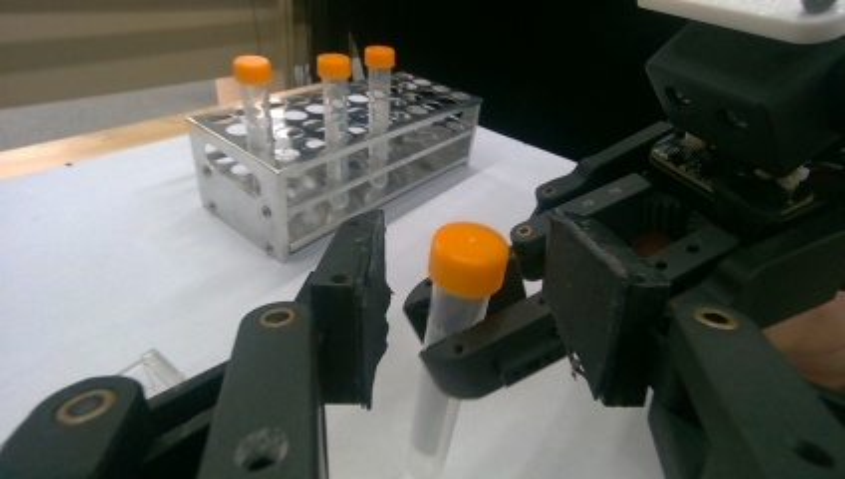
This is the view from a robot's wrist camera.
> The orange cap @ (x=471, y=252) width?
20 mm
